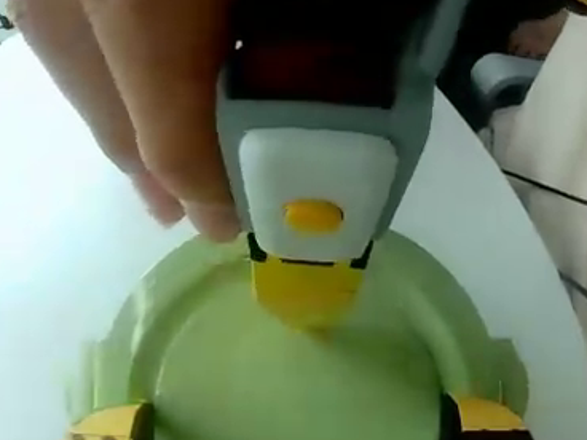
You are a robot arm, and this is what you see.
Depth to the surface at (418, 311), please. 12.2 cm
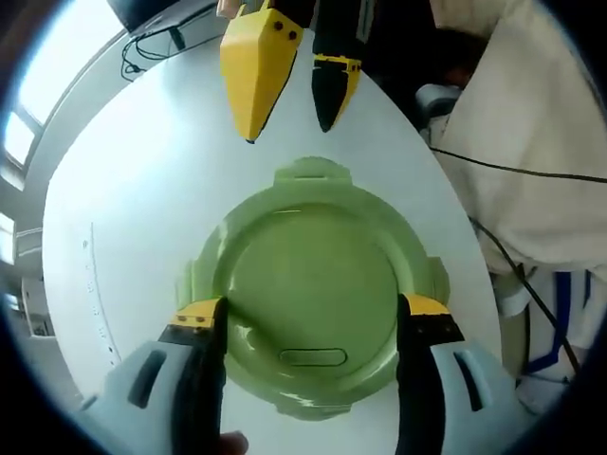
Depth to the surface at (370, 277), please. 12.1 cm
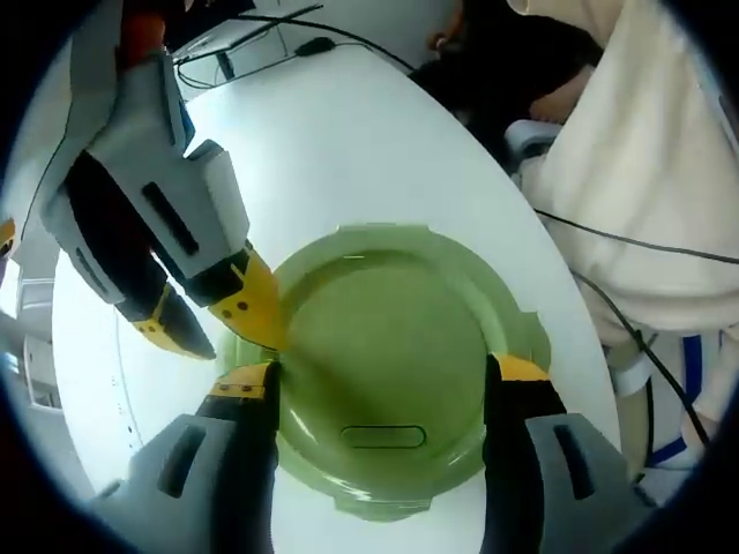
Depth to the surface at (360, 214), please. 23.2 cm
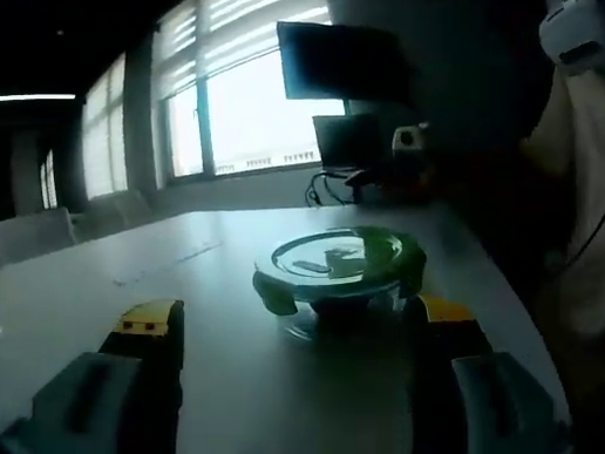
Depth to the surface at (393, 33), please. 94.1 cm
